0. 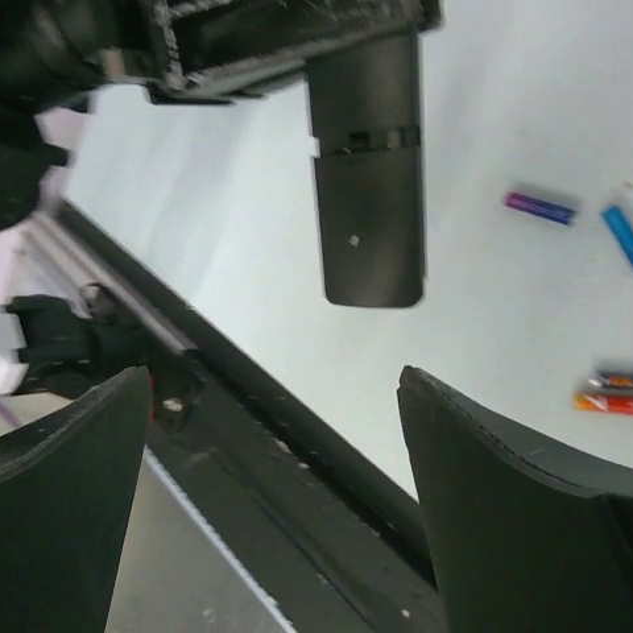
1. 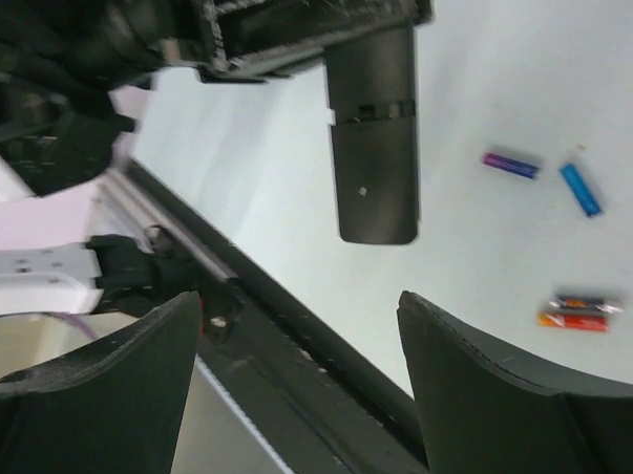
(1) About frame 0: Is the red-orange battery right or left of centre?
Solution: right
